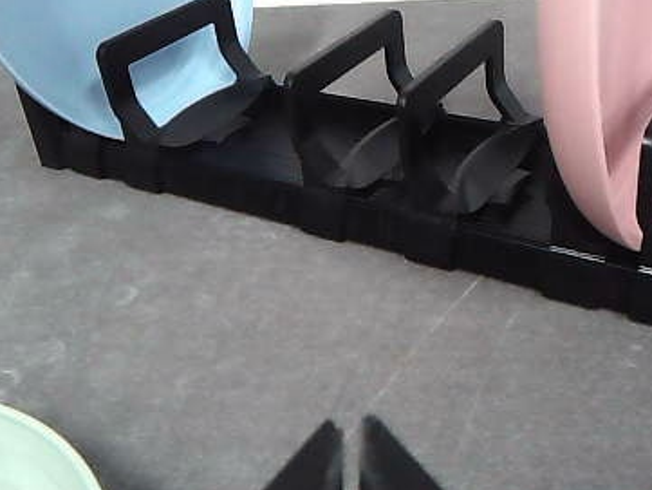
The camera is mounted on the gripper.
Query: Checking: how far is point (407, 176) from my camera right now (millimeters)? Roughly is fine.
Result: 359 mm.
Query: If you measured from the camera, would point (351, 313) or point (150, 176) be closer?
Result: Point (351, 313).
Query: Any idea how far point (195, 360) is from point (407, 176) (millimeters)? Roughly is fine.
Result: 120 mm.
Query: which is nearer, point (376, 179) or point (454, 326)
Result: Point (454, 326).
